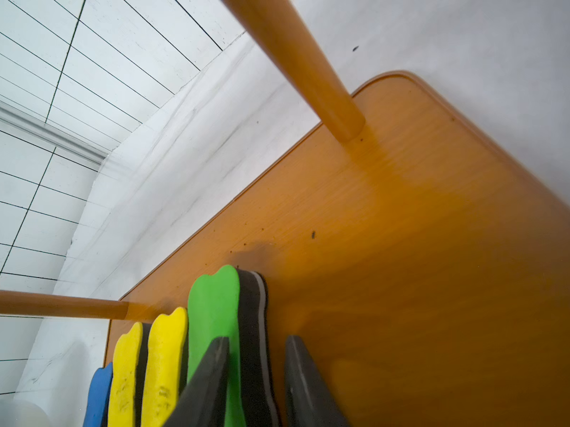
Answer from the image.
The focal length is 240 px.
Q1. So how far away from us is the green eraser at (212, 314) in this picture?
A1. About 10.4 centimeters.

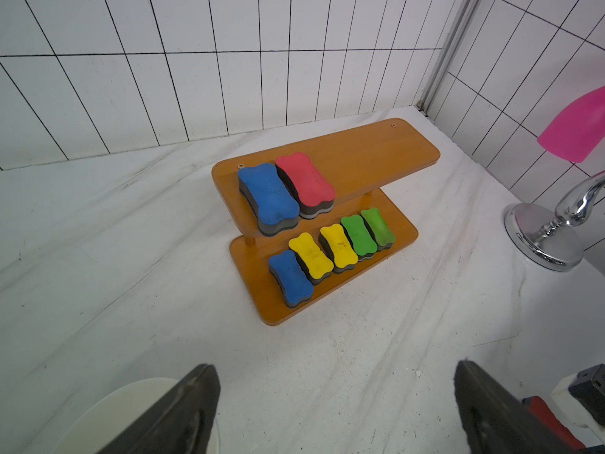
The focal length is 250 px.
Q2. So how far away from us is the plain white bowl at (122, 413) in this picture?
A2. About 23.4 centimeters.

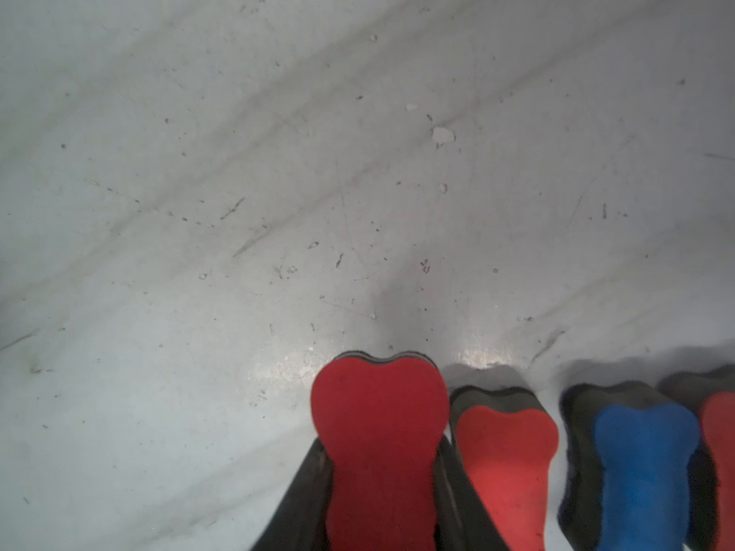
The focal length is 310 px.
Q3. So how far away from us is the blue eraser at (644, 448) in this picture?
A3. About 10.1 centimeters.

